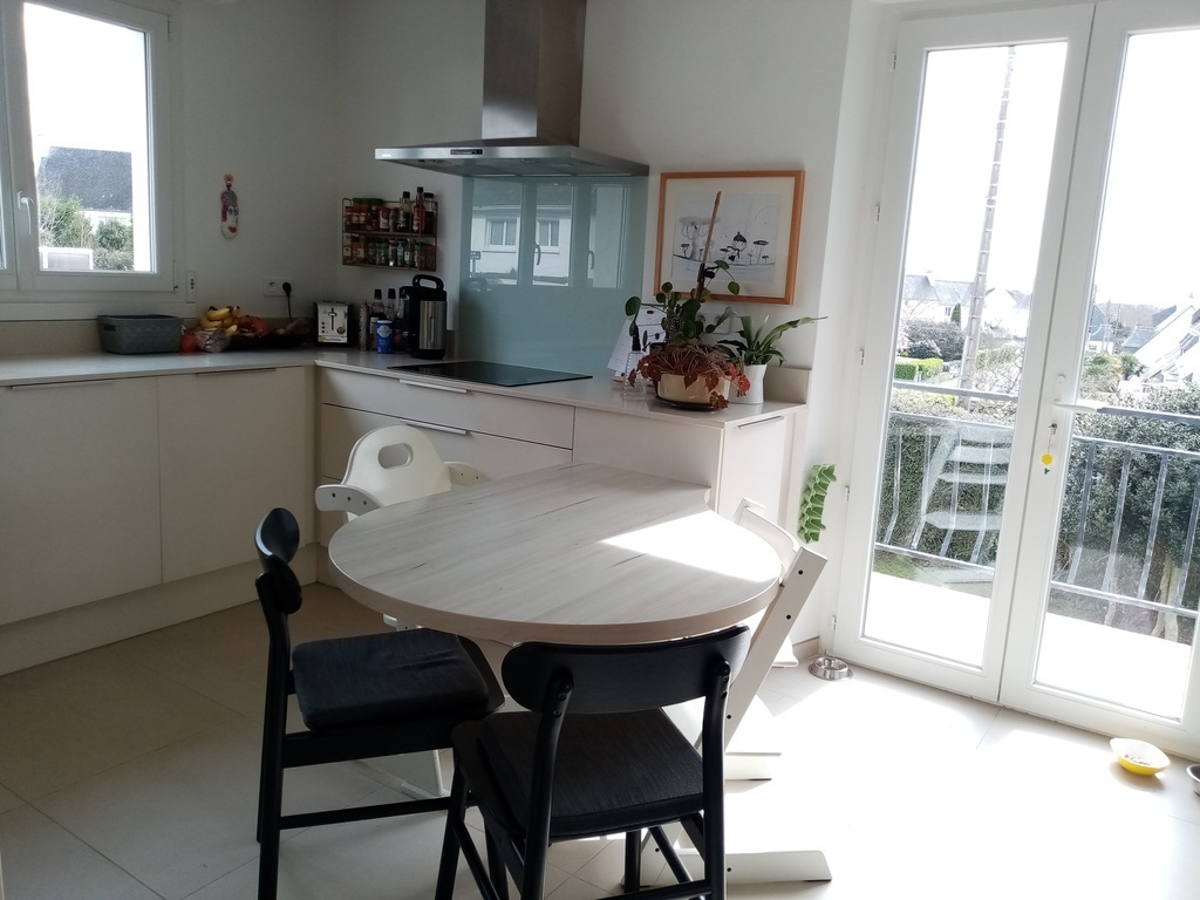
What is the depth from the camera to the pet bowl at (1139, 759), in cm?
262.5
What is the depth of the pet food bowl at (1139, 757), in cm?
262.5
